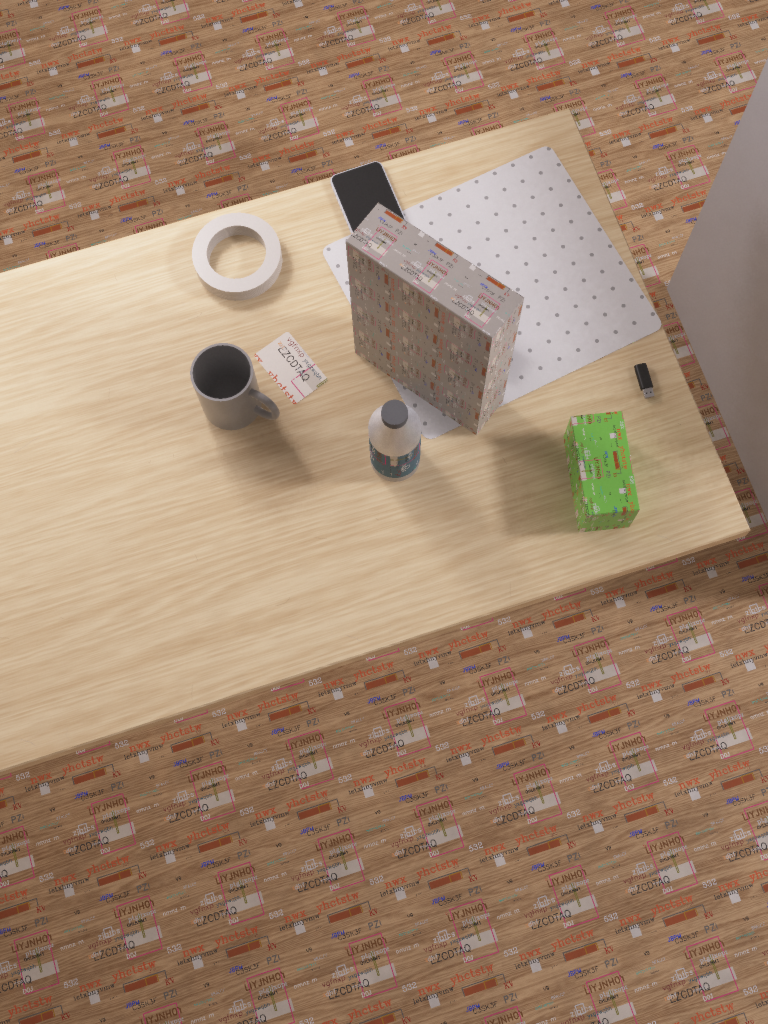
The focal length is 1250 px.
The depth at the USB stick @ x=644, y=380 is 1.55 m.
Of pixel x=403, y=300 and the card @ x=291, y=367, the one in front from the camera's view is pixel x=403, y=300.
The bottle @ x=394, y=441 is at a depth of 1.41 m.
Of the two, pixel x=241, y=372 and pixel x=323, y=71, the farther is pixel x=323, y=71.
The distance from the camera to pixel x=398, y=426 comes out to 1.39 m.
The distance from the camera to pixel x=11, y=444 comes out to 1.54 m.
